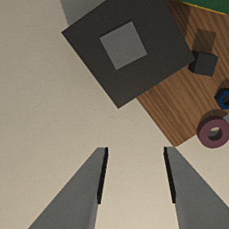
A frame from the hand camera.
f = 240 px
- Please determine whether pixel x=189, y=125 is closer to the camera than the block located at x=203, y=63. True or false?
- false
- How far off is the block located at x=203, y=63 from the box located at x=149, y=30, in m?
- The distance separating the box located at x=149, y=30 and the block located at x=203, y=63 is roughly 0.123 m.
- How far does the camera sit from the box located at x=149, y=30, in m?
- Measured from the camera, the box located at x=149, y=30 is 0.354 m away.
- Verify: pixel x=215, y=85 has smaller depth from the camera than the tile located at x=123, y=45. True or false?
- false
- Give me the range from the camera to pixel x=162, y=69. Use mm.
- Relative to the camera, pixel x=162, y=69 sits at a depth of 377 mm.
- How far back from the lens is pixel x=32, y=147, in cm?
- The camera sees pixel x=32, y=147 at a depth of 51.9 cm.
